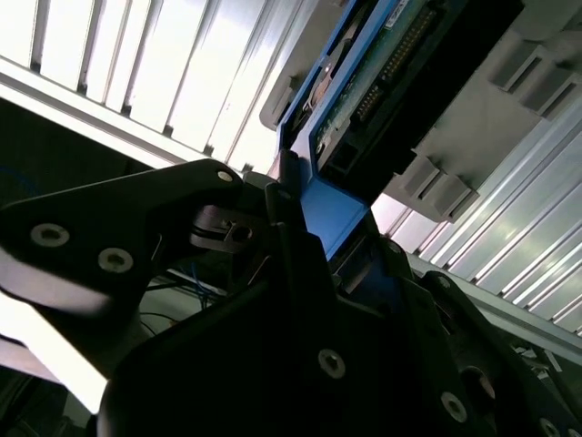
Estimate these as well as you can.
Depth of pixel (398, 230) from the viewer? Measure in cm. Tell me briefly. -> The range from the camera to pixel (398, 230) is 36.9 cm.
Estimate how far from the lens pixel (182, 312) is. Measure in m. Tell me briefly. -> Relative to the camera, pixel (182, 312) sits at a depth of 1.408 m.
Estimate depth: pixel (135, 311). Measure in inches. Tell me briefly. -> Measured from the camera, pixel (135, 311) is 2.8 in away.
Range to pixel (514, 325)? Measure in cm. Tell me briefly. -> Pixel (514, 325) has a depth from the camera of 42.8 cm.
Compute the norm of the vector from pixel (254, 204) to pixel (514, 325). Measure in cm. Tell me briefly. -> Between pixel (254, 204) and pixel (514, 325), the distance is 44.2 cm.
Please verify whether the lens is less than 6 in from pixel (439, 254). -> no
